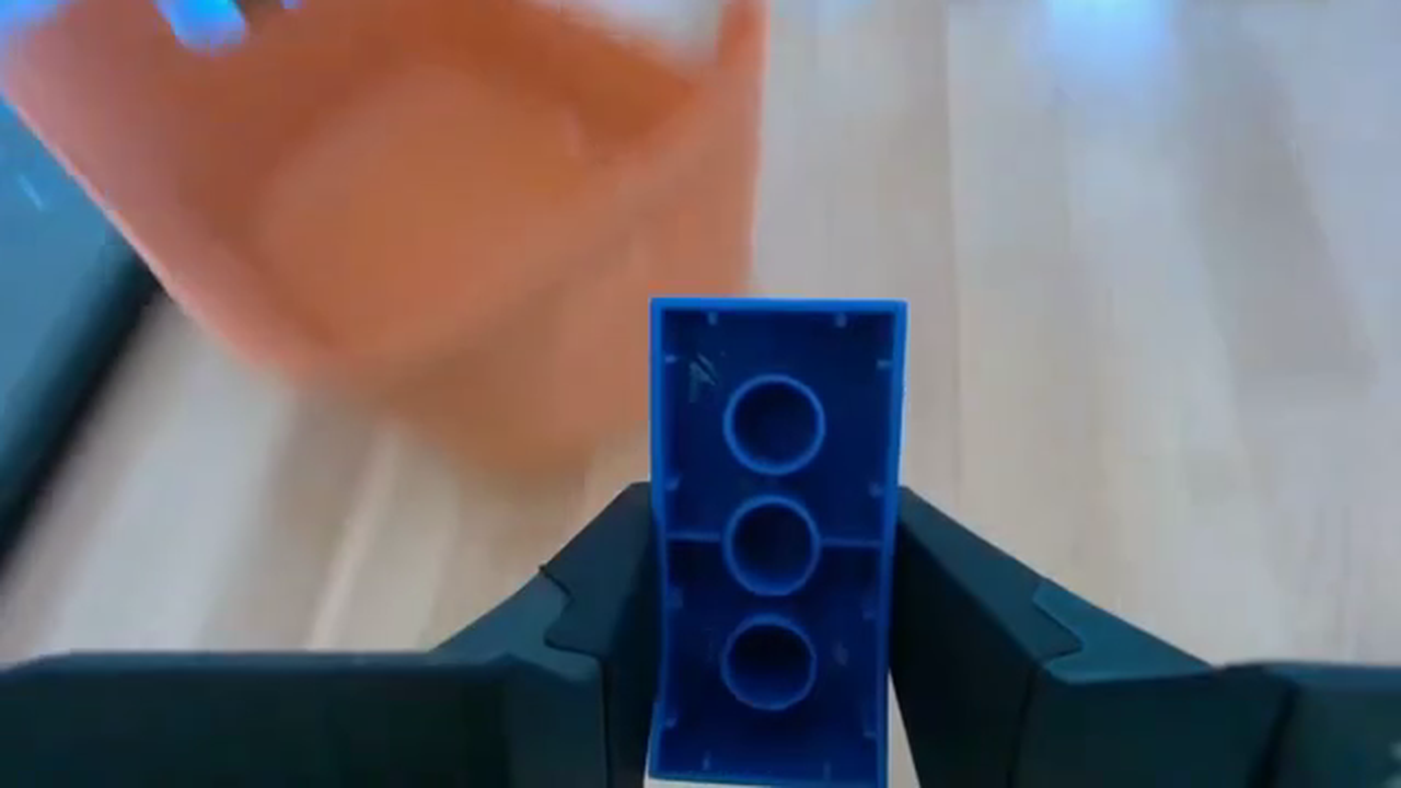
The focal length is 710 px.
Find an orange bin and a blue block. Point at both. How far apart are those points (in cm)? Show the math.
Orange bin: at (417, 184), depth ≈ 37.5 cm
Blue block: at (776, 371), depth ≈ 9.2 cm
Gap across the image ≈ 19.7 cm
Depth gap = 37.5 - 9.2 = 28.3 cm
Total distance = sqrt(gap across the image^2 + depth gap^2) = sqrt(19.7^2 + 28.3^2) = 34.5 cm
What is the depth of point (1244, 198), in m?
0.305
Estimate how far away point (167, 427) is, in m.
0.326
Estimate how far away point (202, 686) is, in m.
0.035
